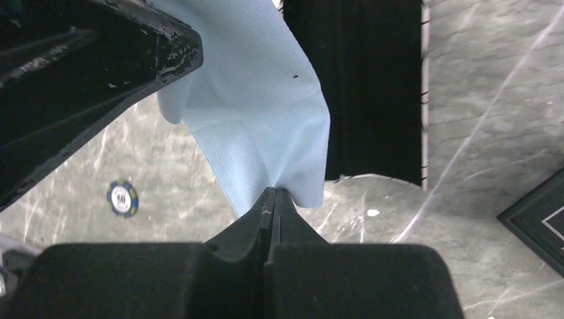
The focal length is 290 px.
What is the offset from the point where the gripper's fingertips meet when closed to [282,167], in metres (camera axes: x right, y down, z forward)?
(0.004, -0.014, -0.005)

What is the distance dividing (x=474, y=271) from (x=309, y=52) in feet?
0.616

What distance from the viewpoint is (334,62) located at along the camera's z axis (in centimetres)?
19.7

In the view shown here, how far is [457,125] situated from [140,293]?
202 millimetres

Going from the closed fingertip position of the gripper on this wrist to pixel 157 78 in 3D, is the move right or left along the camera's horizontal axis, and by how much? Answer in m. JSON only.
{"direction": "left", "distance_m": 0.034}

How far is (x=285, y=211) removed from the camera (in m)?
0.108

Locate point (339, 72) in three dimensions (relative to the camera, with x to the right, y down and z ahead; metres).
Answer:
(0.036, -0.058, 0.196)

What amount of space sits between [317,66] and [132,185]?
0.713 ft

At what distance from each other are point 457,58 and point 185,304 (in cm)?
20.5

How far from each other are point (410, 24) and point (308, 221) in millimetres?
153

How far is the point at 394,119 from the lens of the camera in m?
0.181

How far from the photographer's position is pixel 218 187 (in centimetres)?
25.3

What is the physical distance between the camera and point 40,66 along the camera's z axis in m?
0.062

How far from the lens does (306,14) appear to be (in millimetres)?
200

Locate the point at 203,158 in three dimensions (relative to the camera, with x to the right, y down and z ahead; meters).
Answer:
(-0.073, 0.000, 0.254)

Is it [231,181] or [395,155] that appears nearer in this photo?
[231,181]

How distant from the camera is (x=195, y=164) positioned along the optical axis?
25.8cm

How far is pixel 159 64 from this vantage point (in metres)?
0.085

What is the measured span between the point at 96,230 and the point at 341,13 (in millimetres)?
328

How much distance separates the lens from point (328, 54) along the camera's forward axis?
198 millimetres

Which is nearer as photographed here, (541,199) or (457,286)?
(541,199)

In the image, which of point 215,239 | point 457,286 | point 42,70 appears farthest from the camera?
point 457,286

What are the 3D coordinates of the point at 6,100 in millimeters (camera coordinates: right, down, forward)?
(-60, -12, 61)

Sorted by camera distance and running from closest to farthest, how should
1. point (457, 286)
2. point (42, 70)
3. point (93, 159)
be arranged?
point (42, 70)
point (457, 286)
point (93, 159)

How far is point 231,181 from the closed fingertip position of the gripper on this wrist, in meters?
0.024

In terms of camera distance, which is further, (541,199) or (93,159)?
(93,159)

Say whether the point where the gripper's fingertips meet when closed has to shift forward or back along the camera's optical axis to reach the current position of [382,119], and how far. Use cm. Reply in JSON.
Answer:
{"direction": "forward", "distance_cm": 3.6}
